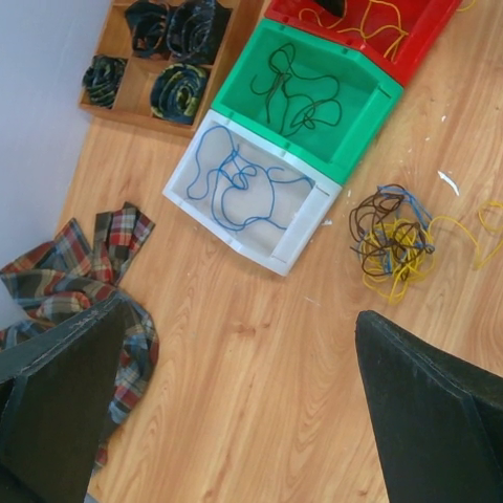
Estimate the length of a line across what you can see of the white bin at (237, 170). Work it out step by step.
Real size ≈ 18.4 cm
Edge pixels: (184, 157), (313, 231)
Size in pixels = √((313 − 184)² + (231 − 157)²) = 149 px
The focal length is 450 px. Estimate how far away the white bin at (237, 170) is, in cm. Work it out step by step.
Depth = focal length × real size / size in pixels = 450 × 18.4 / 149 = 55.6 cm
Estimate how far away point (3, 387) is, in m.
0.077
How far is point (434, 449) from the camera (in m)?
0.087
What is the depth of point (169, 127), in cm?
63.2
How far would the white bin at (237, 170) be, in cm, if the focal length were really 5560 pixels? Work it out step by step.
Depth = focal length × real size / size in pixels = 5560 × 18.4 / 149 = 686.6 cm
